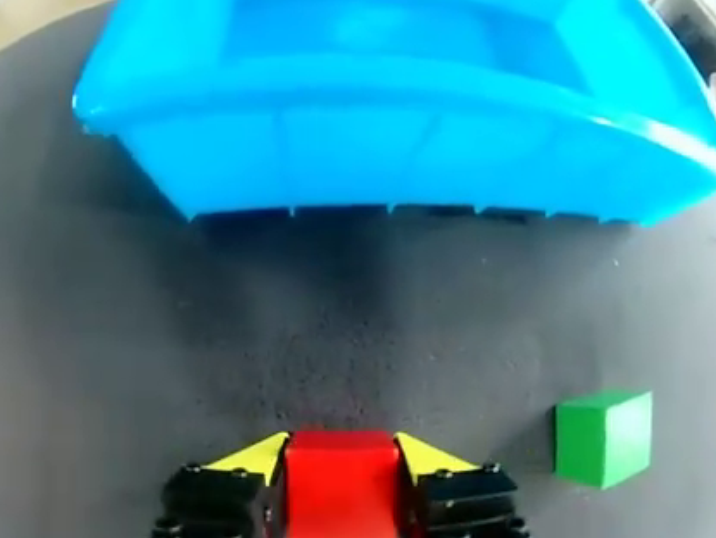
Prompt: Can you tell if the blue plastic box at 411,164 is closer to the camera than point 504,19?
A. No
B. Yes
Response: B

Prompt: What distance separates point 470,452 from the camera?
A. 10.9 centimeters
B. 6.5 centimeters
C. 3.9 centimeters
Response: A

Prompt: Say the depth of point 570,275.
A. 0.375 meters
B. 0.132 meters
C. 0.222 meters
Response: B

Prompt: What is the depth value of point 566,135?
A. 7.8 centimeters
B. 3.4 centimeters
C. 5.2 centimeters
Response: A

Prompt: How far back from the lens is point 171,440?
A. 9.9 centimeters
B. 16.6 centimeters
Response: A

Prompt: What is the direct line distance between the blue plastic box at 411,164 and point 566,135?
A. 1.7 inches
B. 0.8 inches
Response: A

